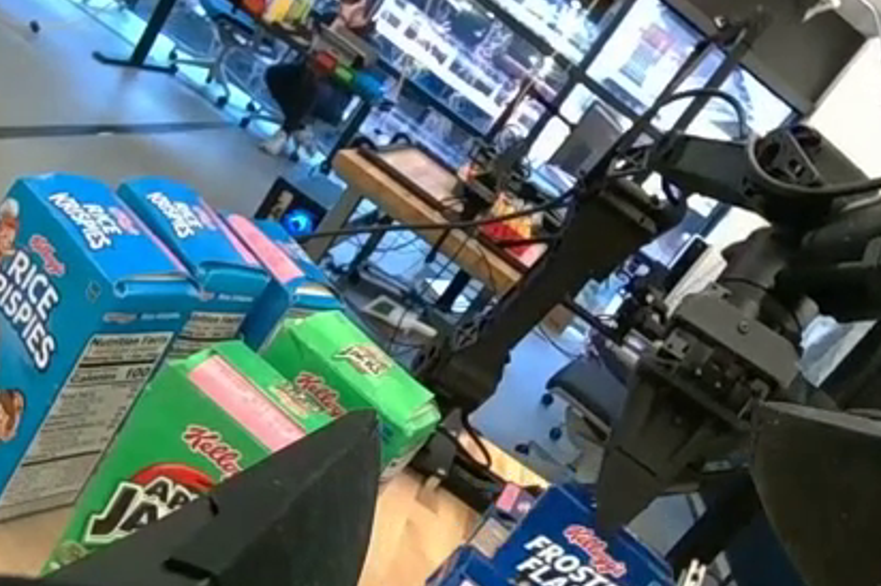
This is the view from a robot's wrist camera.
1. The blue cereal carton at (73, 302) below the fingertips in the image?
no
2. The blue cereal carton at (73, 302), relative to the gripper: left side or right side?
left
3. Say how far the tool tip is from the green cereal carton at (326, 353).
7.9 in
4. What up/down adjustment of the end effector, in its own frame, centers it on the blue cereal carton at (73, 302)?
0.9 in down
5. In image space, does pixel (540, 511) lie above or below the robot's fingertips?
below
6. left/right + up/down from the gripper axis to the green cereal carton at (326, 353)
3.3 in left, then 2.3 in down
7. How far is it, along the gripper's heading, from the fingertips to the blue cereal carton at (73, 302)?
5.3 in
